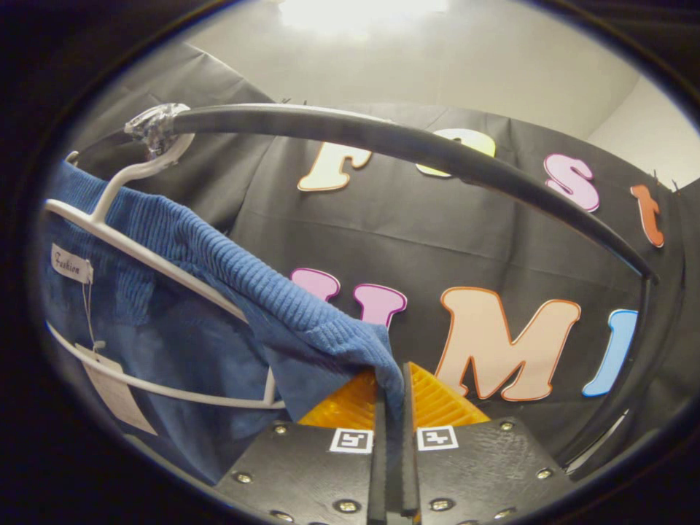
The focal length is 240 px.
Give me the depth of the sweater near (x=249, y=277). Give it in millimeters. 115 mm
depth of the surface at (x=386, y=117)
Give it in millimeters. 710 mm
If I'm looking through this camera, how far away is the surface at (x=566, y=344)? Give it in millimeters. 322 mm
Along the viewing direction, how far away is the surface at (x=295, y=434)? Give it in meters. 0.060 m
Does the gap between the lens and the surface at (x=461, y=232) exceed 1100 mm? no
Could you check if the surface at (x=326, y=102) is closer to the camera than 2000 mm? yes
